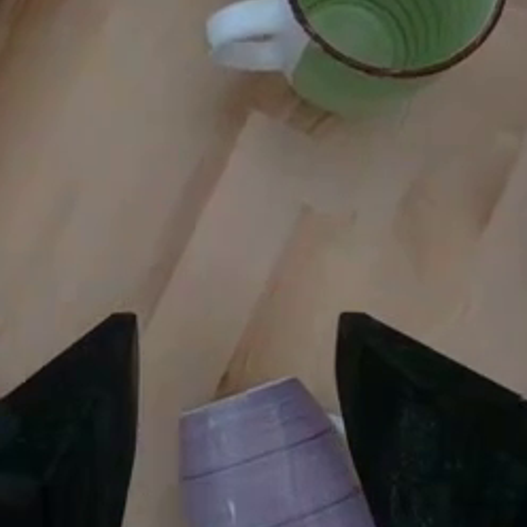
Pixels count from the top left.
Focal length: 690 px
- Is the white handle less wide than 5.9 cm?
= Yes
- To put the mug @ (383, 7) where the white handle is, should it go right or left in the photo?
= left
